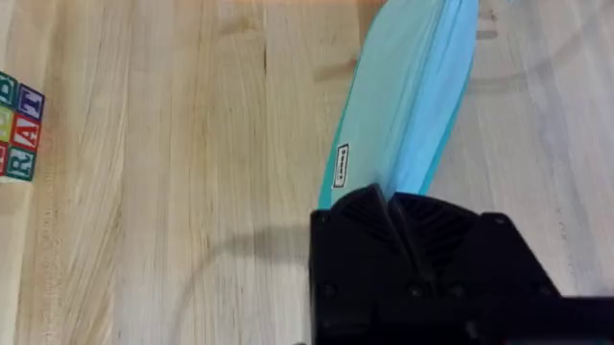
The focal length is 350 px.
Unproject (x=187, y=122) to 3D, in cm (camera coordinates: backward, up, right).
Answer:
(-33.0, 5.1, -11.0)

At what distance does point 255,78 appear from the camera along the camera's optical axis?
0.333 m

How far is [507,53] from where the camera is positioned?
1.013 feet

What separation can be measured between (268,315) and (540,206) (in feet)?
0.762

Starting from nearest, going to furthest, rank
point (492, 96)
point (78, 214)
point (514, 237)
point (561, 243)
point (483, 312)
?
1. point (483, 312)
2. point (514, 237)
3. point (561, 243)
4. point (492, 96)
5. point (78, 214)

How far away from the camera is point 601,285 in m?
0.257

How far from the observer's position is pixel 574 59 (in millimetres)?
300

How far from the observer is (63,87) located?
0.358 m

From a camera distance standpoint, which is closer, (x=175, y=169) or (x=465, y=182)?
(x=465, y=182)

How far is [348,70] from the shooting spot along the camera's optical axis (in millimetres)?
323

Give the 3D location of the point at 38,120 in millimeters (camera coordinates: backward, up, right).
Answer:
(-349, 56, -265)

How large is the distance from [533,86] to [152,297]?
0.371 metres

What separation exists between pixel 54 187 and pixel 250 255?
20.4cm

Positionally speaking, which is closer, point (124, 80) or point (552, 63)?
point (552, 63)

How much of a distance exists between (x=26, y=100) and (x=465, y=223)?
1.305ft

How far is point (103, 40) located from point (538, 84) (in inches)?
16.62

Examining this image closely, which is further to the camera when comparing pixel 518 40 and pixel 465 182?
pixel 518 40

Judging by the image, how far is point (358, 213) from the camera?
143 mm

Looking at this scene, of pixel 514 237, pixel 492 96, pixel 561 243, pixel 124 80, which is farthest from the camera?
pixel 124 80

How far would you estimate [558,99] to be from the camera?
29.3 cm

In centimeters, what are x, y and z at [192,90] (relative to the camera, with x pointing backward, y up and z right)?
(-33.8, 8.3, -10.8)

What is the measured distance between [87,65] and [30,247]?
0.613 feet

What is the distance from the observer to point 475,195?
0.283 meters
